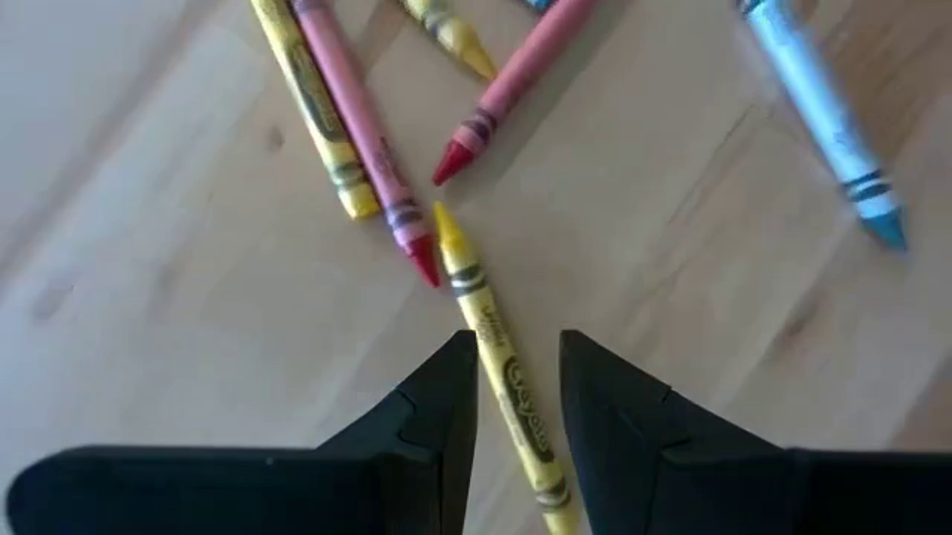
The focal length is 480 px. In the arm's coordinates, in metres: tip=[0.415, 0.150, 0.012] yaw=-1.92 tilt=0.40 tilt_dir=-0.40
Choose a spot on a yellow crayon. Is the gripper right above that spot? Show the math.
Yellow crayon: at (283, 31)
Spot straight below the gripper: (515, 346)
Gap right in the image ≈ -0.061 m
Gap up in the image ≈ 0.082 m
Image right, in the arm's axes = (cos(yaw), sin(yaw)) = (cos(-1.92), sin(-1.92)) = (-0.342, -0.940)
Image up, in the arm's axes = (-sin(yaw), cos(yaw)) = (0.940, -0.342)
Move = gap right × image right + gap up × image up = -0.061 × (-0.342, -0.940) + 0.082 × (0.940, -0.342) = (0.098, 0.029) m
New position = tip + move = (0.415, 0.150) + (0.098, 0.029) = (0.513, 0.179) m
Distance to move = √(0.098² + 0.029²) = 0.102 m
Lined up (within 0.02 m)? 0.102 ≥ 0.02, so no
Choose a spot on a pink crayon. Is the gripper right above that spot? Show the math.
Pink crayon: at (345, 98)
Spot straight below the gripper: (515, 346)
Gap right in the image ≈ -0.044 m
Gap up in the image ≈ 0.065 m
Image right, in the arm's axes = (cos(yaw), sin(yaw)) = (cos(-1.92), sin(-1.92)) = (-0.342, -0.940)
Image up, in the arm's axes = (-sin(yaw), cos(yaw)) = (0.940, -0.342)
Move = gap right × image right + gap up × image up = -0.044 × (-0.342, -0.940) + 0.065 × (0.940, -0.342) = (0.076, 0.019) m
New position = tip + move = (0.415, 0.150) + (0.076, 0.019) = (0.491, 0.169) m
Distance to move = √(0.076² + 0.019²) = 0.078 m
Lined up (within 0.02 m)? 0.078 ≥ 0.02, so no
